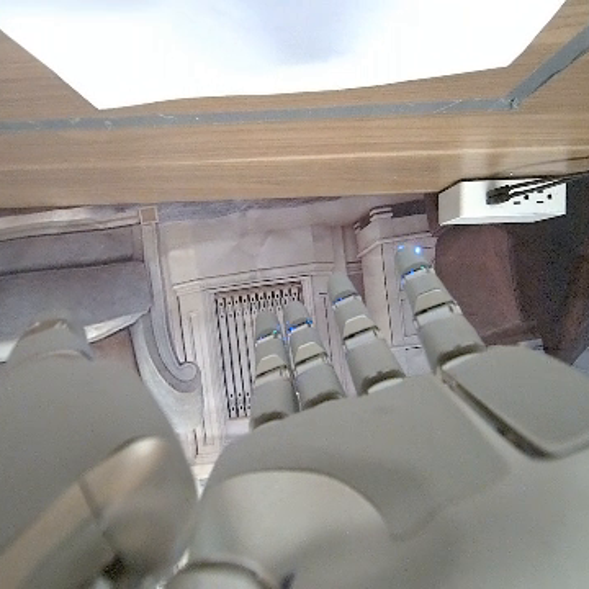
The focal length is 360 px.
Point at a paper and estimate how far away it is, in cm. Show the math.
Position in the image: (139, 51)
Edges: (31, 53), (519, 53)
Size in pixels = 519 - 31 = 488 px
Real size ~ 28.5 cm
Depth = focal length * real size / size in pixels = 360 * 28.5 / 488 = 21.0 cm
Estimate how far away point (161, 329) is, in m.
0.583
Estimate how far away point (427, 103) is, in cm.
27.9
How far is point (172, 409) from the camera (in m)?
0.584
